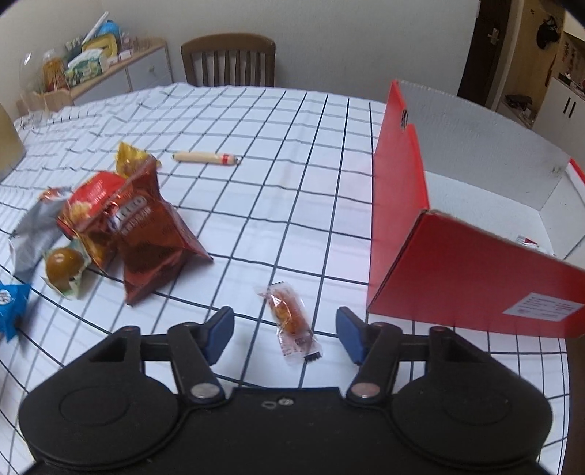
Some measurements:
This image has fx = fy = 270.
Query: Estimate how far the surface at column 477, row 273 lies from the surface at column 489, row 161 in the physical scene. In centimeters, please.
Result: 23.3 centimeters
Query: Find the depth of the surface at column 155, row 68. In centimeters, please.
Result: 87.4 centimeters
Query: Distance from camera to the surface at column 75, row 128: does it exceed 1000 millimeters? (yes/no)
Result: no
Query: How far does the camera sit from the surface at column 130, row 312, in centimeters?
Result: 19.2 centimeters
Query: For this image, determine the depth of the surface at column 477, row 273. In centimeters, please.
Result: 12.5 centimeters
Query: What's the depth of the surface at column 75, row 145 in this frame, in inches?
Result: 14.2 inches
